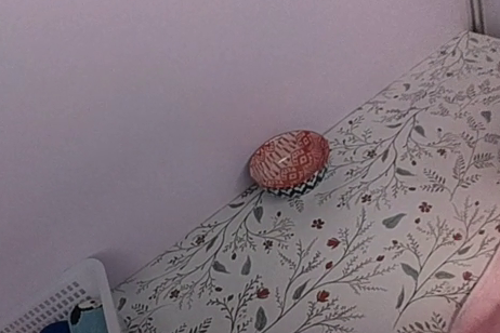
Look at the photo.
| which farther the white perforated basket seen at 83,282 or the small patterned bowl seen at 288,165 | the small patterned bowl |
| the small patterned bowl seen at 288,165 measured width | 11.4 cm |
| distance the white perforated basket seen at 83,282 to the small patterned bowl seen at 288,165 | 33.7 cm |
